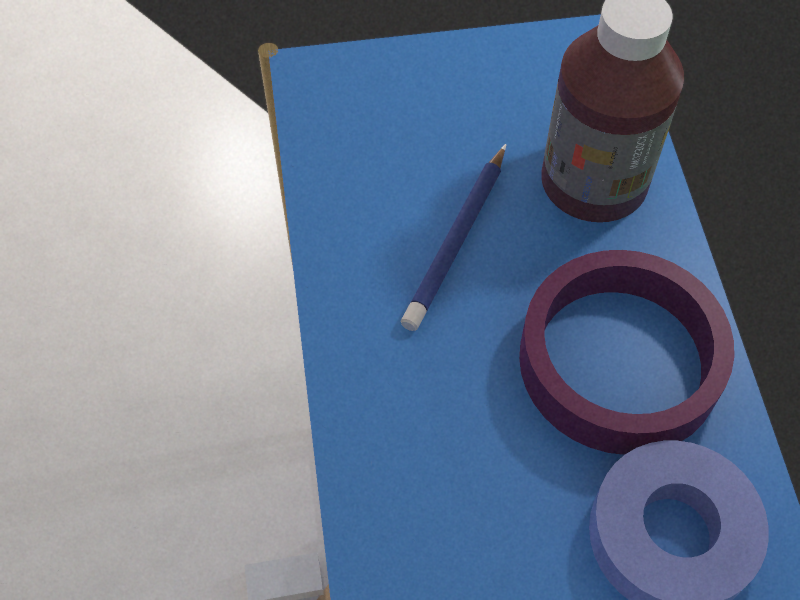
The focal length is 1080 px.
For this image, determine the depth of the pen @ (452, 243).
Answer:
approximately 53.0 cm
For this image, determine the depth of pixel (395, 28).
Answer:
approximately 237.2 cm
For this image, determine the depth of the bottle @ (612, 112).
Answer:
approximately 47.7 cm
For this image, determine the depth of pixel (259, 457).
Answer:
approximately 104.7 cm
For this image, determine the depth of pixel (22, 575).
Answer:
approximately 98.8 cm
For this image, determine the depth of pixel (626, 513).
Answer:
approximately 44.9 cm
Is pixel (767, 491) less than 100 cm from the camera? Reply YES or NO.
Answer:
YES
Which is nearest the camera out of pixel (494, 139) and pixel (295, 349)?
Answer:
pixel (494, 139)
